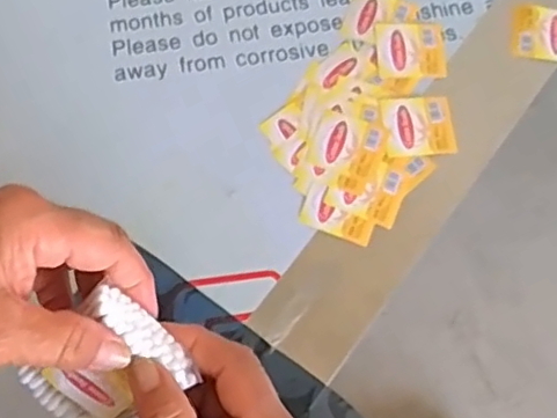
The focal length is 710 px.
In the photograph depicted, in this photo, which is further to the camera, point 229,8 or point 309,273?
point 229,8

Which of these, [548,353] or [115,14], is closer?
[115,14]

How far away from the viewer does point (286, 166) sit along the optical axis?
435 mm

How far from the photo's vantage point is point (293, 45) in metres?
0.465

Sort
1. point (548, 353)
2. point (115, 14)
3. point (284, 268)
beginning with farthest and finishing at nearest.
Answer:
point (548, 353) > point (115, 14) > point (284, 268)

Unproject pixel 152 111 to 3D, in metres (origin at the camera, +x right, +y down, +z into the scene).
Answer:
(-0.080, -0.062, 0.443)

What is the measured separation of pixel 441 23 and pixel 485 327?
49.3 cm

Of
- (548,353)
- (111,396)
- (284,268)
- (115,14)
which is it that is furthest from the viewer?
(548,353)

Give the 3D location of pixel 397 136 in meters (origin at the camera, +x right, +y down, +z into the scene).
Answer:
(0.073, -0.045, 0.443)

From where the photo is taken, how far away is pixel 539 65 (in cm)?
46.8

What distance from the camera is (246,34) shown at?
46.6cm

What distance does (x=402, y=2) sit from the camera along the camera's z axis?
18.78 inches

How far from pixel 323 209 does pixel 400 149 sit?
6.1 centimetres

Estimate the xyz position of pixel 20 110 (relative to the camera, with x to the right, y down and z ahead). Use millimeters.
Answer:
(-166, -64, 444)

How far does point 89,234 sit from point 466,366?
0.675 meters

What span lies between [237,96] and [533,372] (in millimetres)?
583

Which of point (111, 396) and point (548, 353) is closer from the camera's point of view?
point (111, 396)

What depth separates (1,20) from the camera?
1.529 ft

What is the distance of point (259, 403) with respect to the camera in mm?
285

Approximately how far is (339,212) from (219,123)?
94 millimetres

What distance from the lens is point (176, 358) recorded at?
0.298 m

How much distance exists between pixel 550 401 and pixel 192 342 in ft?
2.197

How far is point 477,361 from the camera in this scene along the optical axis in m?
0.857
